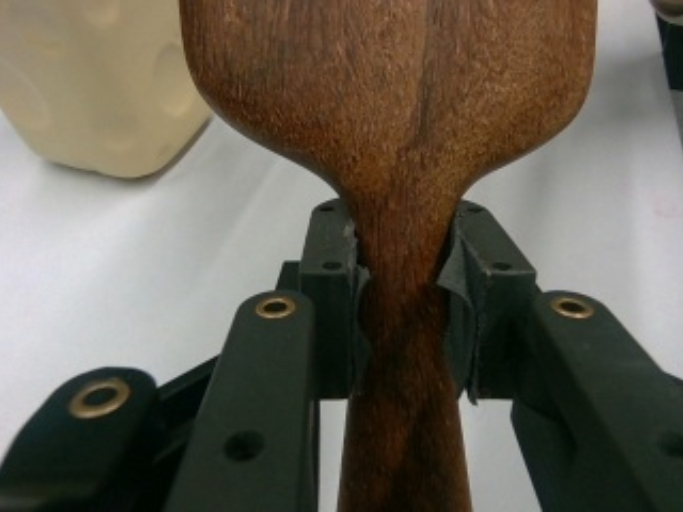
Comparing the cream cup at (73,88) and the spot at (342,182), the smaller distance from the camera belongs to the spot at (342,182).
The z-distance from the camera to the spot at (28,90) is 0.210 m.
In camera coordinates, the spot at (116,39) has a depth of 0.193 m.
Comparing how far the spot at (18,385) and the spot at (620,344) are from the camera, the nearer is the spot at (620,344).
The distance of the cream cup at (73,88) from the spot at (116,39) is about 0.030 m.
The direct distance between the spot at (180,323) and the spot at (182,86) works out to 0.122 m.
